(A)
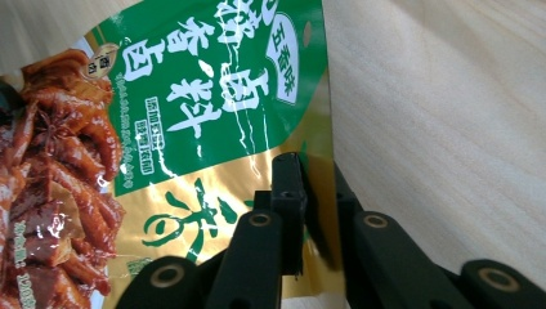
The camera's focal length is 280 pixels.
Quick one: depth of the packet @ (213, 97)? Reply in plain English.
Maybe 12.8 cm.
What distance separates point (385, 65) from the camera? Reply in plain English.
I'd say 11.7 cm.
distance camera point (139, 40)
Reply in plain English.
The depth is 14.5 cm.
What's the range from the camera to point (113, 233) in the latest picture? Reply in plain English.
Estimated at 12.8 cm.
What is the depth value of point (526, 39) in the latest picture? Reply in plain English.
10.4 cm from the camera.
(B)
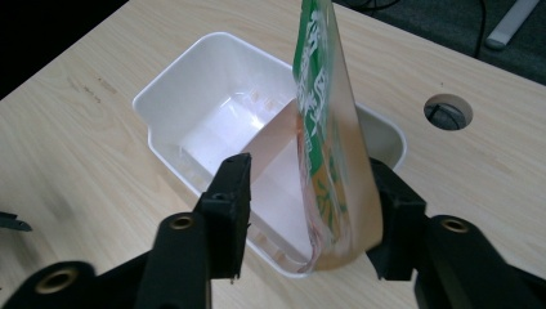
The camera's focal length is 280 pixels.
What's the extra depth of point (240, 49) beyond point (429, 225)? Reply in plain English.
22.7 cm behind.
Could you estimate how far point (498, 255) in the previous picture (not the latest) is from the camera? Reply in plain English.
9.4 cm from the camera.
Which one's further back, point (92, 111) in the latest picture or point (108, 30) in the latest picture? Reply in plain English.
I think point (108, 30) in the latest picture.
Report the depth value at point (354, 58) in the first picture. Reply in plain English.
12.1 cm from the camera.
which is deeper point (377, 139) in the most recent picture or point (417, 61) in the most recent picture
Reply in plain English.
Point (417, 61) in the most recent picture lies farther out.
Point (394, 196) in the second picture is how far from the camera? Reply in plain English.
Maybe 7.3 cm.
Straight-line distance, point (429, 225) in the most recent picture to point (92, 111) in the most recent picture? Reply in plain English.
roughly 45.8 cm
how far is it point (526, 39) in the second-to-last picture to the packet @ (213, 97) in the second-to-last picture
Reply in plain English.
Estimated: 12.5 cm.
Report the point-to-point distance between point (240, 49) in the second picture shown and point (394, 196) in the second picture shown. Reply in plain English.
That's roughly 26.1 cm.
